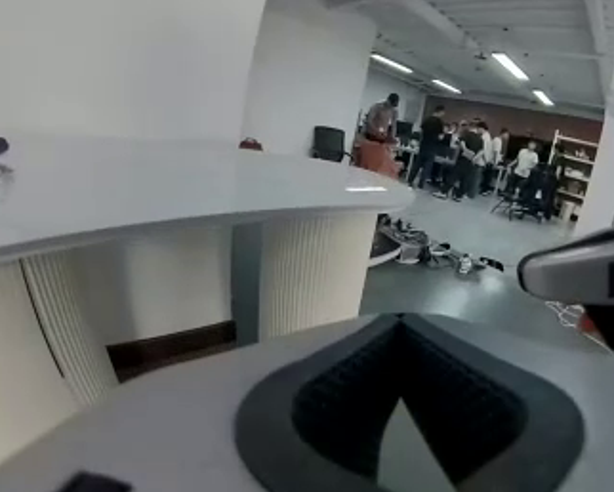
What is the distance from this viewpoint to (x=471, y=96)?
436.0cm

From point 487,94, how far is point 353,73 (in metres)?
2.805

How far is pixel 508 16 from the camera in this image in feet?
6.482

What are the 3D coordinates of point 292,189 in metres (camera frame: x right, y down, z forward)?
(-0.029, -0.104, 0.548)

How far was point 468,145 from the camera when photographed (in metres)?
4.100

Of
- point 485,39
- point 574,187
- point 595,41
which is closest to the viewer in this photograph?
point 595,41

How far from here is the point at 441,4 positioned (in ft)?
7.568

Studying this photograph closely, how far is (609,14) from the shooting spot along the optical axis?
1128 mm

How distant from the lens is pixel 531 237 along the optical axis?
3131 mm

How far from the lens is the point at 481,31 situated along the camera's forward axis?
2579 mm

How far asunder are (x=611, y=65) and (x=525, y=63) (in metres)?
1.433

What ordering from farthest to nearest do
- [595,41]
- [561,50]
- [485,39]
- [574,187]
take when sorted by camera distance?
[574,187], [485,39], [561,50], [595,41]

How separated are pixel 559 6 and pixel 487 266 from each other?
2.684 m

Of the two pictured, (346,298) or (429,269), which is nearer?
(346,298)

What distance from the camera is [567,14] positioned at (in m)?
1.440

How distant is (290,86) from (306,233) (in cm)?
326.0

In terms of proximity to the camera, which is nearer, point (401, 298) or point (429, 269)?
point (401, 298)

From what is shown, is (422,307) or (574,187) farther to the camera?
(574,187)

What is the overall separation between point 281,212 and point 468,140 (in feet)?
15.788

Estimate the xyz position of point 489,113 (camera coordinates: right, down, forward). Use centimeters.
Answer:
(334.3, -241.1, 422.5)

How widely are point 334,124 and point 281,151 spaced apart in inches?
34.93

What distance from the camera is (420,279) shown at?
5.681 feet

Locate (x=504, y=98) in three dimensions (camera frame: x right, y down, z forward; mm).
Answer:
(3584, -2664, 3975)
